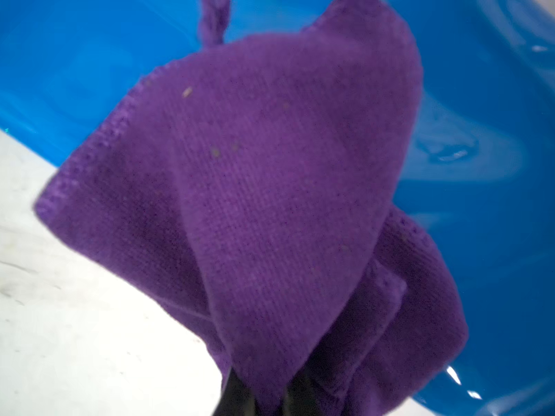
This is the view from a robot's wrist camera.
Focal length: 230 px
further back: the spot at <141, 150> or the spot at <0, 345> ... the spot at <0, 345>
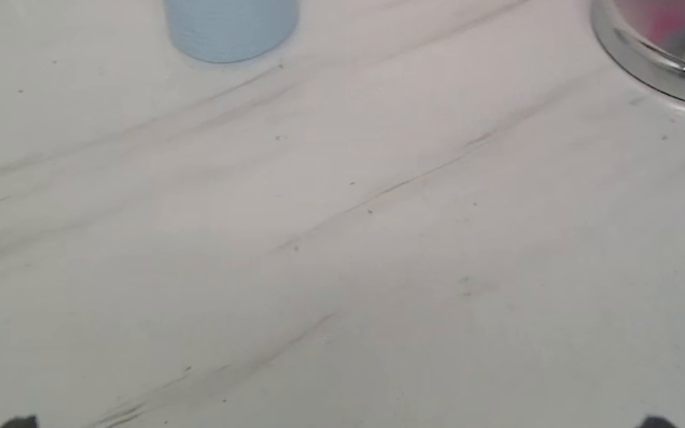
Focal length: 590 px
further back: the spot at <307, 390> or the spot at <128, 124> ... the spot at <128, 124>
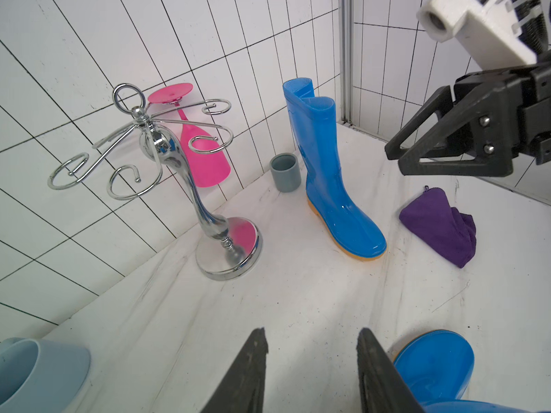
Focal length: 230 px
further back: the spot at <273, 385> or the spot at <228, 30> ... the spot at <228, 30>
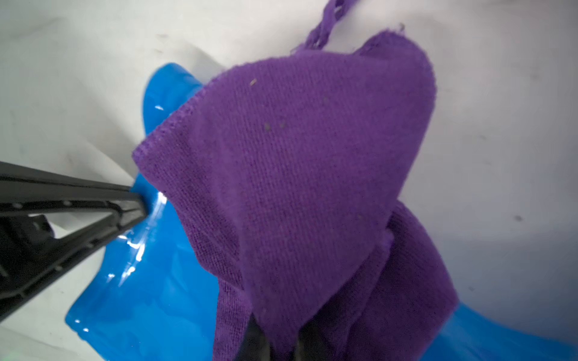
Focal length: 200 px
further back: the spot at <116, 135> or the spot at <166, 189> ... the spot at <116, 135>
